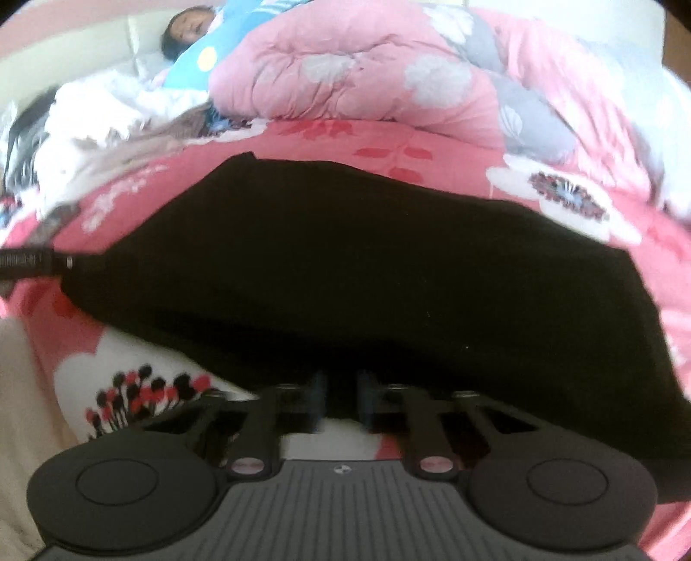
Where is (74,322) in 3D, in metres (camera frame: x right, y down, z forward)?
(-0.205, 0.020, 0.185)

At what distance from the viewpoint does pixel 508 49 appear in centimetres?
38.0

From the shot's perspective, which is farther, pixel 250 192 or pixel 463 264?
pixel 250 192

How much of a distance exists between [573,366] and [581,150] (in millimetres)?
464

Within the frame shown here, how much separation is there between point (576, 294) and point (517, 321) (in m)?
0.072

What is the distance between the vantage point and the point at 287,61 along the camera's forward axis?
17.48 inches

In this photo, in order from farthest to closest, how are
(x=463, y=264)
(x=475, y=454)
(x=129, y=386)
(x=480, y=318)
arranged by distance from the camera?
(x=463, y=264) > (x=480, y=318) > (x=129, y=386) > (x=475, y=454)

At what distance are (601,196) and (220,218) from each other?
534mm

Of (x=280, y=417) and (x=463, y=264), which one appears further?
(x=463, y=264)

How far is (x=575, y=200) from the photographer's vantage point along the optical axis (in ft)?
1.153

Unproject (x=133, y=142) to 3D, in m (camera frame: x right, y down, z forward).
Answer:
(-0.315, -0.233, 0.372)

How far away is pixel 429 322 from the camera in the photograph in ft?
0.579

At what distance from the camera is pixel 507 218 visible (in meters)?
0.278

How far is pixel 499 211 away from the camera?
0.943 feet

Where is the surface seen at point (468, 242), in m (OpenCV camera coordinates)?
(0.101, -0.044, 0.245)

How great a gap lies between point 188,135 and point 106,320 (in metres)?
0.465

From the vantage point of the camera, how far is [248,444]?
6.4cm

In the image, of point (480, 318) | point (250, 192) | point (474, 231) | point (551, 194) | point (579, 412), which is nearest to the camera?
point (579, 412)

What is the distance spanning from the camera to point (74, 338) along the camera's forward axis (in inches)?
6.91

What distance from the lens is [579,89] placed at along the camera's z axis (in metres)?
0.318

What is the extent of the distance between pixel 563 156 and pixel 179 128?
2.206ft

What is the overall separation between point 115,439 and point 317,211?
9.55 inches

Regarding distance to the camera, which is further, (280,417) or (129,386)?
(129,386)
